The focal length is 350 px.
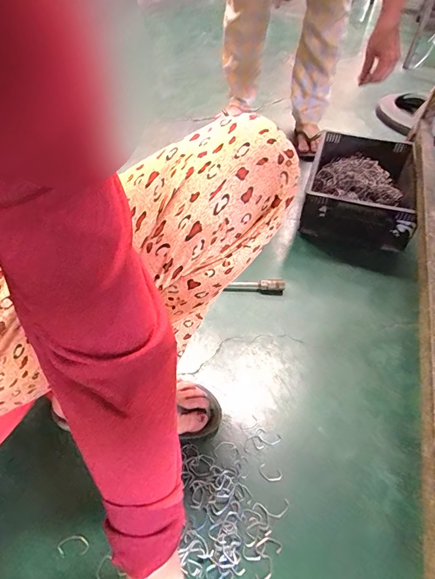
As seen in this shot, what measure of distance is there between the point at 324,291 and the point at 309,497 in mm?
405

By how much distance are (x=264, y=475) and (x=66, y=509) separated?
26.0 cm

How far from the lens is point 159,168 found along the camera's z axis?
1.078 feet

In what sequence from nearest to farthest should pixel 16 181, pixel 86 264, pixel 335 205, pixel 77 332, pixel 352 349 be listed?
pixel 16 181 → pixel 86 264 → pixel 77 332 → pixel 352 349 → pixel 335 205

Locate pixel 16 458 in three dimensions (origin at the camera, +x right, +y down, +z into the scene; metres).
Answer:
(-0.269, 0.226, 0.470)

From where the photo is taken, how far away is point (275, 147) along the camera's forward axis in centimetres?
31.9

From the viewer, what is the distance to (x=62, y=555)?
0.414m

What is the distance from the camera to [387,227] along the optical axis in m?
0.789

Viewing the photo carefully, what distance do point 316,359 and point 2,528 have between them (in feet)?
1.649

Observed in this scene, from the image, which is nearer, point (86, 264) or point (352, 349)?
point (86, 264)

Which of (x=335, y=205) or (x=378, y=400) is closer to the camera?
(x=378, y=400)

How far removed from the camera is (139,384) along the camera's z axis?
0.247 metres

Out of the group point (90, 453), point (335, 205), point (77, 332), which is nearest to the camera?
point (77, 332)

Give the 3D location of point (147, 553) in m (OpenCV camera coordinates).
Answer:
(-0.056, 0.211, 0.281)

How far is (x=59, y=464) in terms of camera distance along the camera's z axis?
0.476 m

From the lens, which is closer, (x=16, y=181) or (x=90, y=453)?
(x=16, y=181)

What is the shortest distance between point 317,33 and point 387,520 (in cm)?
111.7

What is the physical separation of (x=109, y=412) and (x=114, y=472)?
54 millimetres

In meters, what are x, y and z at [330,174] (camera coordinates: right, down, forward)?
(0.293, -0.299, 0.911)

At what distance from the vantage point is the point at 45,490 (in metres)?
0.455

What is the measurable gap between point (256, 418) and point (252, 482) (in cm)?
9.2

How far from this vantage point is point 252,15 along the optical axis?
97.2cm

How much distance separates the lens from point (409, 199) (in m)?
0.912
